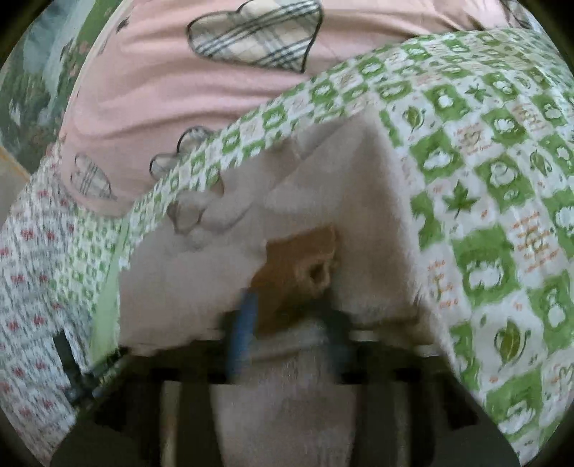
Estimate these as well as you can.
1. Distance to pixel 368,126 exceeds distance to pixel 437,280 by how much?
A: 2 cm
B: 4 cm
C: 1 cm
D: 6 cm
D
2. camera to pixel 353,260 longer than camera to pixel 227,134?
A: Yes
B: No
B
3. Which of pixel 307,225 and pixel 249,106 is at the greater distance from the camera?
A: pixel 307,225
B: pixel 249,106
B
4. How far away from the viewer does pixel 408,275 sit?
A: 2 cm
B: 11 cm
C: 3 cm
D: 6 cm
B
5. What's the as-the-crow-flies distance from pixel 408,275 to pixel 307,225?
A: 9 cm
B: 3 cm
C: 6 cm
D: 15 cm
A
